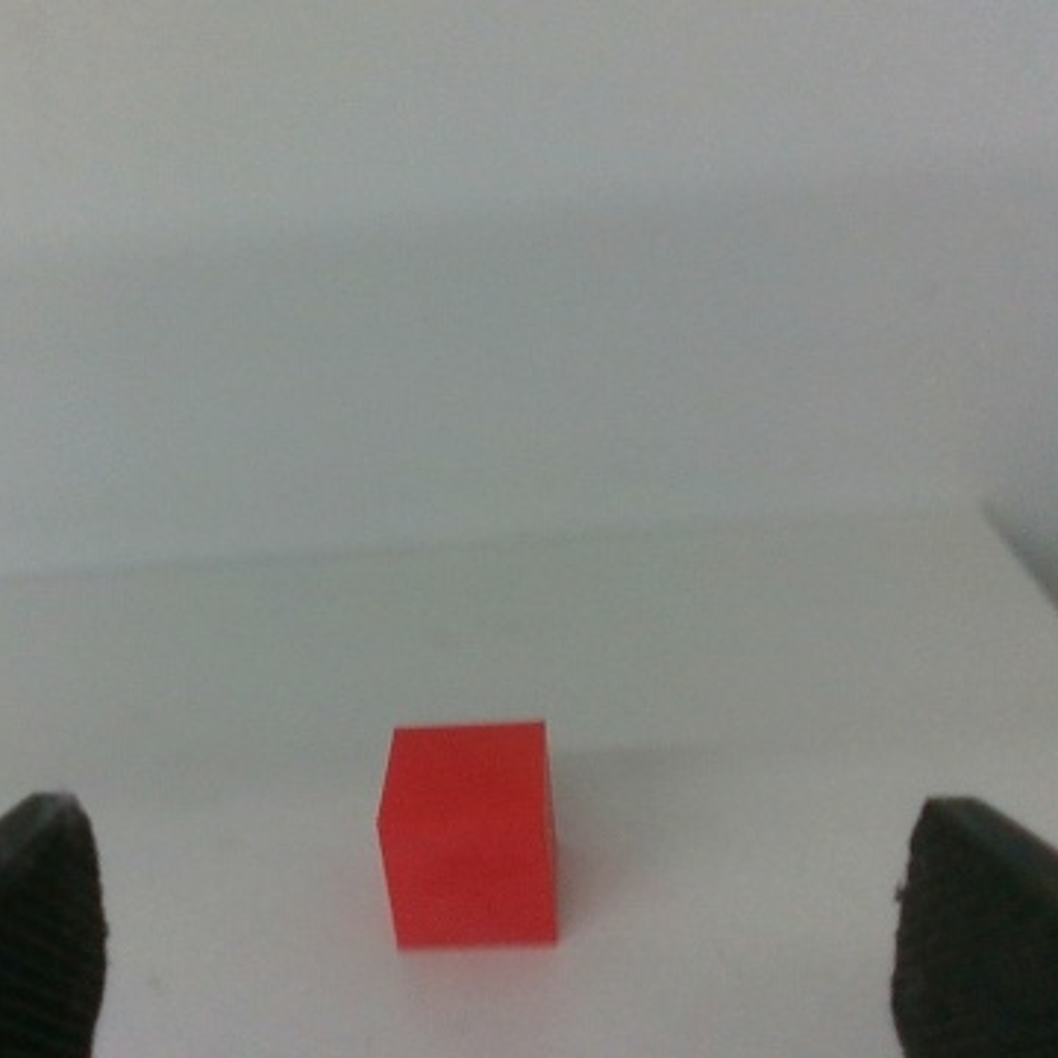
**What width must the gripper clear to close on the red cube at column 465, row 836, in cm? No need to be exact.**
5

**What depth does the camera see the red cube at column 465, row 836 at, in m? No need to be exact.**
0.38

